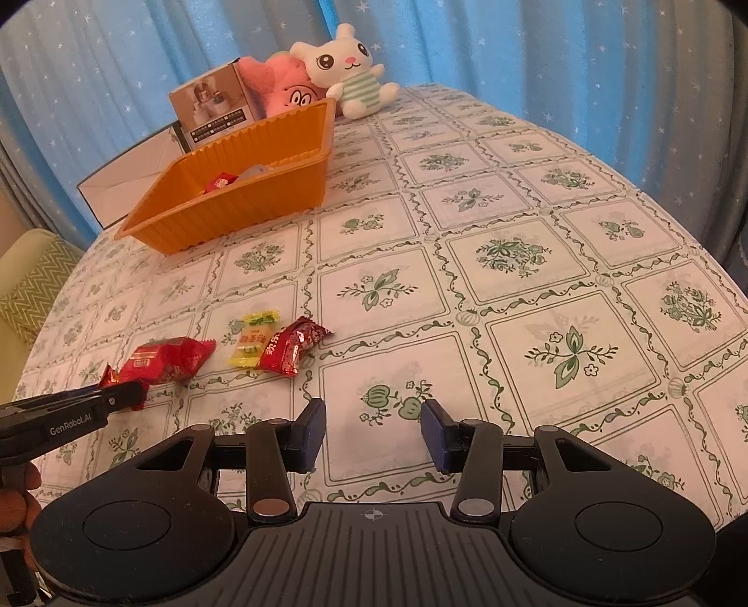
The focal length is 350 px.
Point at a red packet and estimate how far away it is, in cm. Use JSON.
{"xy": [284, 350], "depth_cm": 20.6}
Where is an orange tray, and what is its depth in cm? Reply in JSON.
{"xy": [175, 218], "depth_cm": 31.8}
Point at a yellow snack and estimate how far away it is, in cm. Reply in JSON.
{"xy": [258, 329], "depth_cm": 22.9}
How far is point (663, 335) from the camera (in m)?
0.156
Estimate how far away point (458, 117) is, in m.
0.430
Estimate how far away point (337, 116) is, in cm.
58.0
